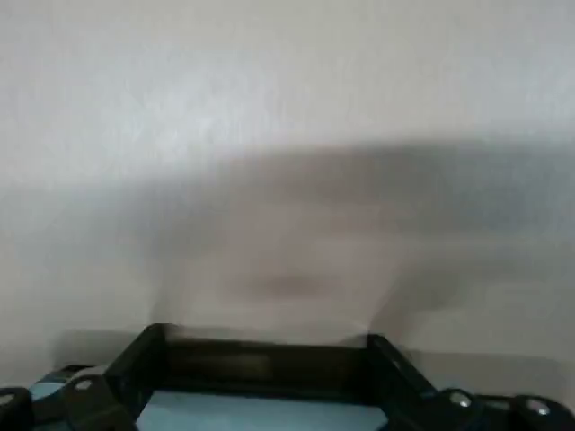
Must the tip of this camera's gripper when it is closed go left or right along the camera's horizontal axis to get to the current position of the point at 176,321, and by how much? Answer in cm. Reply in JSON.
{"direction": "left", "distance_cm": 3.8}

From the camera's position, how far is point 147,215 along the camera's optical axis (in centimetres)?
13.2

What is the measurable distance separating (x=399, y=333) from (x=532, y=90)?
0.095 m

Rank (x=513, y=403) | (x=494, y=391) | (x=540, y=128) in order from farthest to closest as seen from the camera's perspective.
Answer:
1. (x=494, y=391)
2. (x=540, y=128)
3. (x=513, y=403)

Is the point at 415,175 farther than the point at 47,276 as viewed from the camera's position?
No

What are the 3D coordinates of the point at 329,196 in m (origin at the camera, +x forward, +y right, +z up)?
(0.124, 0.014, 0.009)

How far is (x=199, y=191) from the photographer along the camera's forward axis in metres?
0.128

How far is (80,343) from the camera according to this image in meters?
0.148

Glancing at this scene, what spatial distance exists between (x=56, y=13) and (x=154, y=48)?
3.7 centimetres

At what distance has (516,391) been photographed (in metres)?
0.133

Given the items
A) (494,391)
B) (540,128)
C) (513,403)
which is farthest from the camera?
(494,391)

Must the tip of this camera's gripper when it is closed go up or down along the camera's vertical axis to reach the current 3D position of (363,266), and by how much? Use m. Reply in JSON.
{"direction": "up", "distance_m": 0.034}

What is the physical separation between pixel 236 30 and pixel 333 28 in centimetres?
3.2

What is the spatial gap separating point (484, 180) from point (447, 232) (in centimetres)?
2.1

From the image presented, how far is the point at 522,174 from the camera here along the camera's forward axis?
116mm

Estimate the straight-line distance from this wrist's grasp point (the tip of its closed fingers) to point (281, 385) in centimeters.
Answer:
2.4

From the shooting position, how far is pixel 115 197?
0.434ft

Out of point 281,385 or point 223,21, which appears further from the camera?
point 281,385

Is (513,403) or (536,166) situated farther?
(536,166)

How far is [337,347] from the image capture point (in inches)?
5.36

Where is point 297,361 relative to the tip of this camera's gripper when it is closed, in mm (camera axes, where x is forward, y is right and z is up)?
(-17, 12, -6)

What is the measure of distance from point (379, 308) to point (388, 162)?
0.054 metres

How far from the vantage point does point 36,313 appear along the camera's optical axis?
14.7 centimetres

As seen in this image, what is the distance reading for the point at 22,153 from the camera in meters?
0.133

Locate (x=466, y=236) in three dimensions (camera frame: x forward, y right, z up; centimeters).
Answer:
(12.2, 6.3, -0.6)

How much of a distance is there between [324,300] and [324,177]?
0.153 ft

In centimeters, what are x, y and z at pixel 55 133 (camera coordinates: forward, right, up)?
(12.9, -8.8, 3.3)
